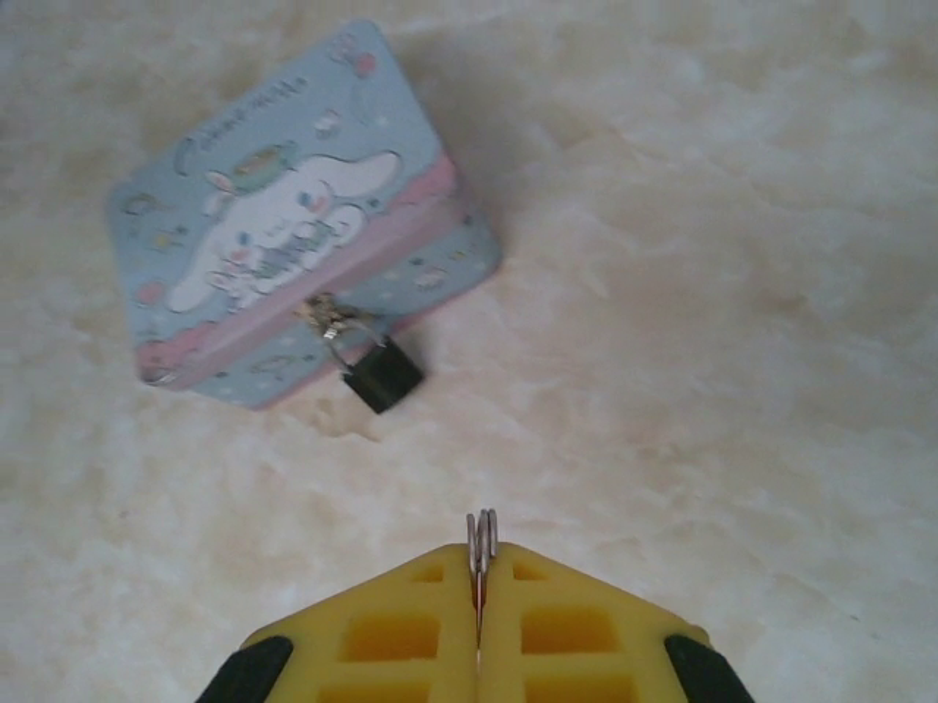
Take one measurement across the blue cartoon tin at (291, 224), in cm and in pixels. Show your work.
True size ≈ 17.1 cm
Endpoints: (129, 320), (438, 139)
Apparent size = √((438 - 129)² + (320 - 139)²) = 358 px
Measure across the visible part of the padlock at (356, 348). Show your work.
True size ≈ 6.6 cm
Endpoints: (310, 301), (404, 398)
Apparent size = √((404 - 310)² + (398 - 301)²) = 135 px
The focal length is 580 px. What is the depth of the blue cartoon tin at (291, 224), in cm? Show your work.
Depth = focal length × true size / apparent size = 580 × 17.1 / 358 = 27.7 cm
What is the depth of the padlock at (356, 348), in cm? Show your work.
Depth = focal length × true size / apparent size = 580 × 6.6 / 135 = 28.4 cm
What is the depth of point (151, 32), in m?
0.473
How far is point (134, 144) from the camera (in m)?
0.437
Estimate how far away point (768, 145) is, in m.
0.278
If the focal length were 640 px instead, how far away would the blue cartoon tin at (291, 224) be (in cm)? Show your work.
Depth = focal length × true size / apparent size = 640 × 17.1 / 358 = 30.6 cm
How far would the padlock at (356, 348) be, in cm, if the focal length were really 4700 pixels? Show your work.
Depth = focal length × true size / apparent size = 4700 × 6.6 / 135 = 229.8 cm
